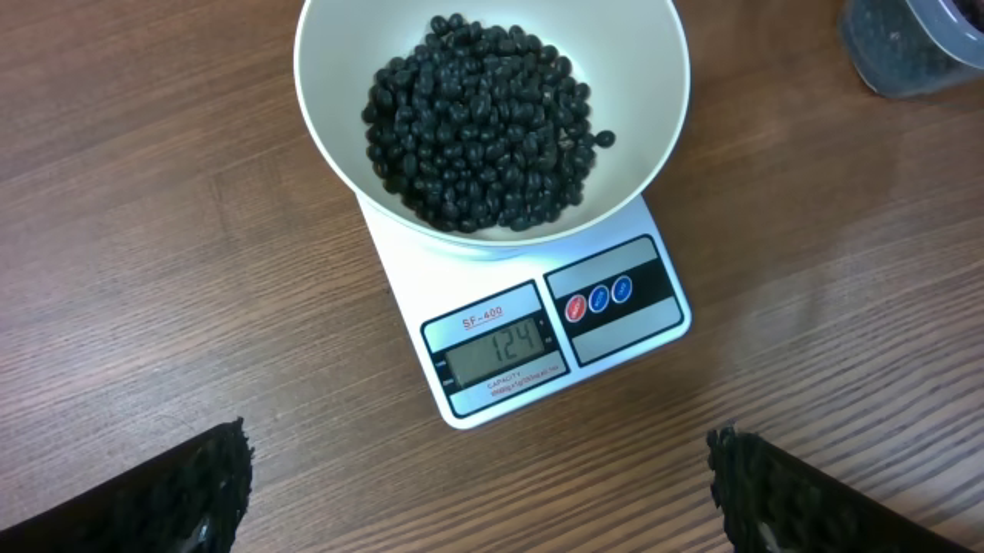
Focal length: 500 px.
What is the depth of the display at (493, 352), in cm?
27.4
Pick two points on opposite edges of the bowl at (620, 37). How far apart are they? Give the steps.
Real size ≈ 15.4 cm
Opposite edges: (306, 123), (681, 123)
Size in pixels = 681 − 306 = 375 px
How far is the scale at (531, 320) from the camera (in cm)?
28.0
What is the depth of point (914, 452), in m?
0.295
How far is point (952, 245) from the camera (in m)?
0.322
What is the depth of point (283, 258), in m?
0.291
